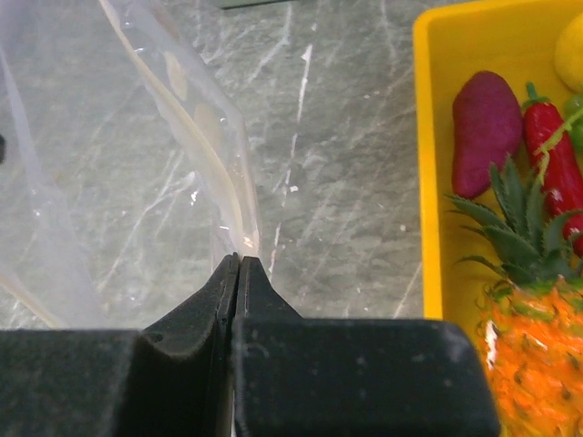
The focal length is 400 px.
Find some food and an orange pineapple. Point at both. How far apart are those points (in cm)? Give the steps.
Food: at (485, 105), depth ≈ 31.5 cm
Orange pineapple: at (558, 325), depth ≈ 21.9 cm
Gap across the image ≈ 15.1 cm
Depth gap = 31.5 - 21.9 = 9.6 cm
Total distance = sqrt(gap across the image^2 + depth gap^2) = sqrt(15.1^2 + 9.6^2) = 17.9 cm
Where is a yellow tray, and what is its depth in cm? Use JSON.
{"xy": [494, 35], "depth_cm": 35.0}
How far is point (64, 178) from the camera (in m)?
0.514
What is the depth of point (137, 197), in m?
0.465
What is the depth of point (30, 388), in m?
0.031
